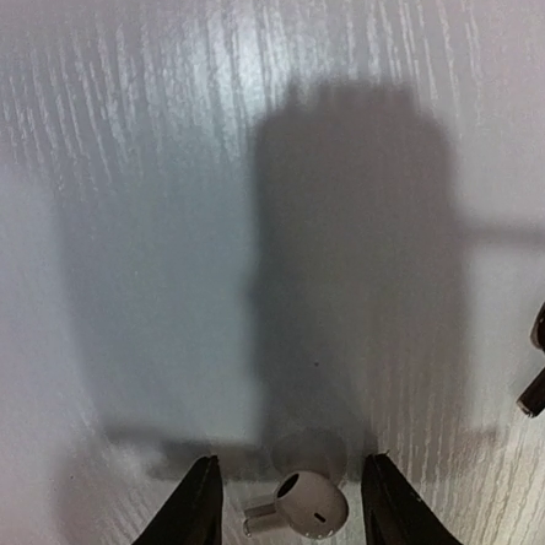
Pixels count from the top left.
Euclidean distance to the seated white earbud from fingertips: 1.1 centimetres
